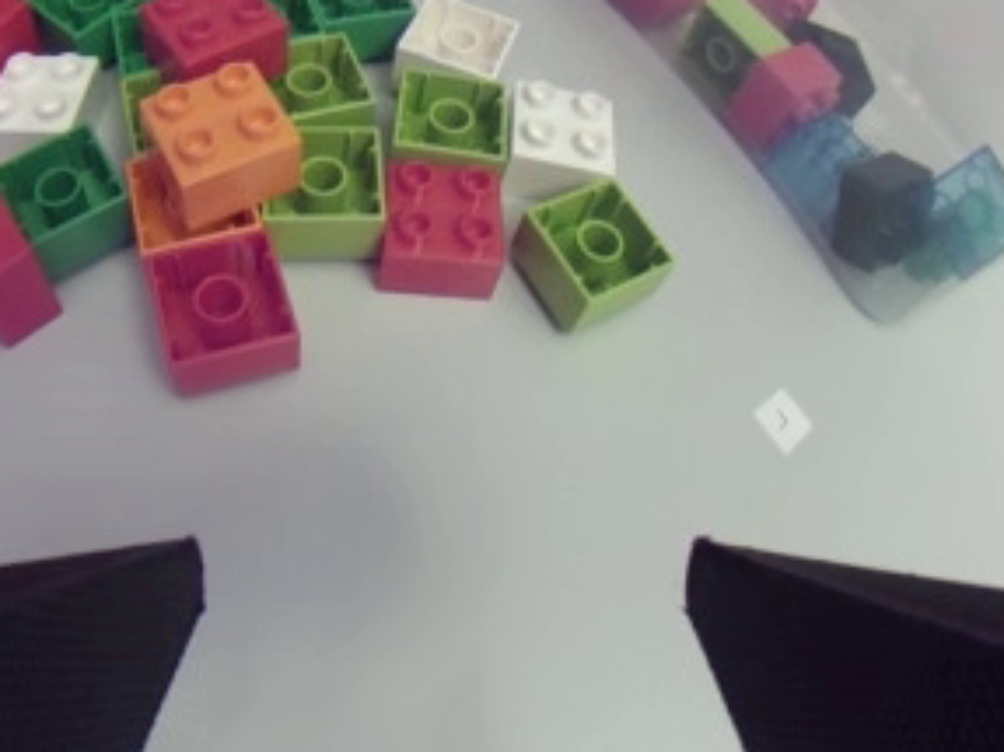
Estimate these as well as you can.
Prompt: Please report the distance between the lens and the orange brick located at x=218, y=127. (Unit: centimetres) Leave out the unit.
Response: 17.8

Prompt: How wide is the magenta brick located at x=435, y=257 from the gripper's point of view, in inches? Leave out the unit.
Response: 1.2

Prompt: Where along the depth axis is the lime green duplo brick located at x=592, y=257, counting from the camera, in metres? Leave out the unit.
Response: 0.208

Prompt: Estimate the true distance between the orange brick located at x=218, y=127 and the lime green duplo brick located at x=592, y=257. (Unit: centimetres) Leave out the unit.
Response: 10.1

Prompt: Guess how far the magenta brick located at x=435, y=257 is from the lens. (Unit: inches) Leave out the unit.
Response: 7.9

